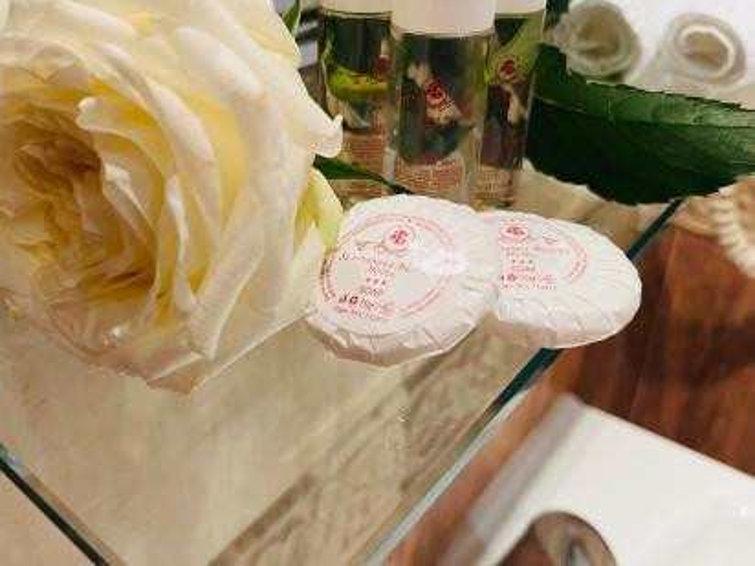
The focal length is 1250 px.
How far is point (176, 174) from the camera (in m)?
0.27
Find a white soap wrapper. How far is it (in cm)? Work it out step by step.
Position in the image: (404, 281)
Edge pixels: (314, 334), (484, 231)
Span in pixels = √((484 − 314)² + (334 − 231)²) = 199 px
True span ≈ 5.1 cm
Depth = focal length × true span ÷ span in pixels = 1250 × 5.1 ÷ 199 = 32.0 cm
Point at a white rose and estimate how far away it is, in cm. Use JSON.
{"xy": [140, 160], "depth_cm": 27.0}
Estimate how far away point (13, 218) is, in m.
0.29
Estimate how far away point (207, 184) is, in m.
0.27
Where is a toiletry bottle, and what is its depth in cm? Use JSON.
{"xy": [512, 52], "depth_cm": 37.3}
